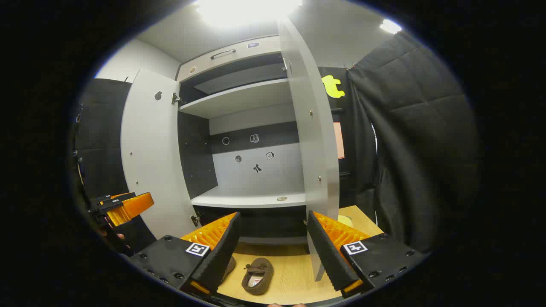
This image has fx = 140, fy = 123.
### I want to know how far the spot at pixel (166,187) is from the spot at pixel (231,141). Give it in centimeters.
As the crow flies, the spot at pixel (166,187) to the spot at pixel (231,141) is 45.0 centimeters.

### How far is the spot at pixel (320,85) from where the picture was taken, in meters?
Along the camera's viewing axis, the spot at pixel (320,85) is 0.121 meters out.

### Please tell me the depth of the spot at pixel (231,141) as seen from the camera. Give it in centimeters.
The range from the camera to the spot at pixel (231,141) is 71.7 centimeters.

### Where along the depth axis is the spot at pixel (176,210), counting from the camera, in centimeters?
The z-distance from the camera to the spot at pixel (176,210) is 35.7 centimeters.

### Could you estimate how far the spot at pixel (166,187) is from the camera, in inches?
The spot at pixel (166,187) is at a depth of 13.5 inches.

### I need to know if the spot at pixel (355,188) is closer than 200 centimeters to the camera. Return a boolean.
True

